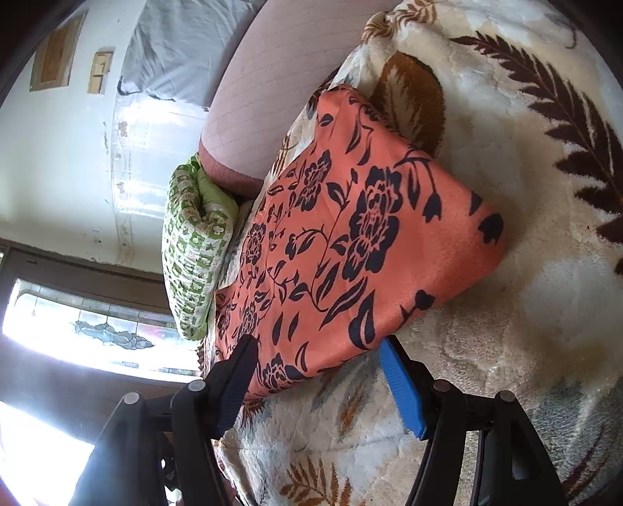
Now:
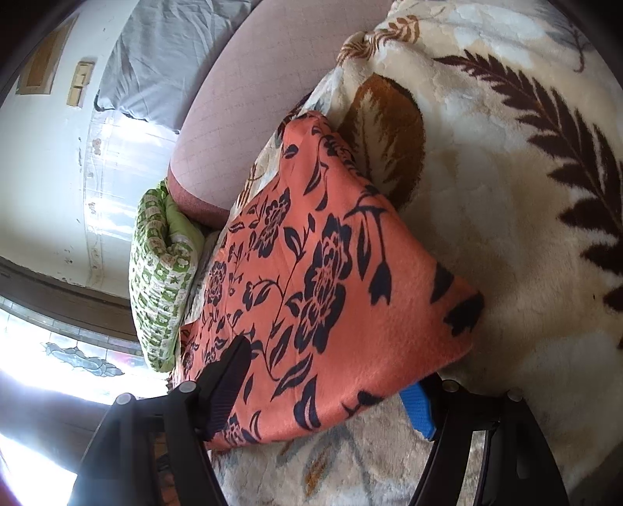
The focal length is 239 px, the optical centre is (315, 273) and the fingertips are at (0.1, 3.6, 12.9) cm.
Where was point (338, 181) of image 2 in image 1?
[385, 139]
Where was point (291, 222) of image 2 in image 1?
[334, 178]
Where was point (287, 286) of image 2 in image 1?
[332, 232]
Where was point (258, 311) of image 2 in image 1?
[302, 258]
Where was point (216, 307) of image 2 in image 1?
[255, 265]
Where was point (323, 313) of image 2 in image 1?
[375, 242]
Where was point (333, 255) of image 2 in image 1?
[379, 198]
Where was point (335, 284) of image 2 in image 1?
[386, 217]
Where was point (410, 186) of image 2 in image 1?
[434, 146]
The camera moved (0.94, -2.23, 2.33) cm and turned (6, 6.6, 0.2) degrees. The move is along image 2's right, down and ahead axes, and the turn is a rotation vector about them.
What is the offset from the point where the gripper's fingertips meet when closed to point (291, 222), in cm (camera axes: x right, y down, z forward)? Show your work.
Match in image 1: (334, 178)
Lens distortion: too large to triangulate
Estimated depth ≈ 18.2 cm
Right of the camera = (x − centre x) × depth / focal length = (291 − 315) × 18.2 / 239 = -1.8 cm
Down from the camera = (y − centre y) × depth / focal length = (222 − 273) × 18.2 / 239 = -3.9 cm
From the fingertips = (right, down, depth) − fingertips = (-1.8, -3.9, 18.2) − (0.1, 3.6, 12.9) = (-1.9, -7.5, 5.3) cm
If I closed now, would that point be between the fingertips? no
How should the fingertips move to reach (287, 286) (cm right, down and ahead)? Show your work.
Match in image 1: (332, 232)
Lens distortion: small
With the camera's turn undone = (332, 232) rotated by (-6, -6.6, -0.2) degrees = (304, 257)
Parallax in y = 257 − 286 = -29 px
Pixels from centre = 257 − 273 = -16 px
Depth = (focal length × move down − pixels from centre × move ahead) / parallax = (239 × (-2.23) − (-16) × 2.33) / (-29) = (-532.97 − (-37.28)) / (-29) = -495.69 / (-29) = 17.1 cm
Right of the camera = (x − centre x) × depth / focal length = (287 − 315) × 17.1 / 239 = -2.0 cm
Down from the camera = (y − centre y) × depth / focal length = (286 − 273) × 17.1 / 239 = 0.9 cm
From the fingertips = (right, down, depth) − fingertips = (-2.0, 0.9, 17.1) − (0.1, 3.6, 12.9) = (-2.1, -2.7, 4.2) cm
If I closed now, would that point be between the fingertips? no
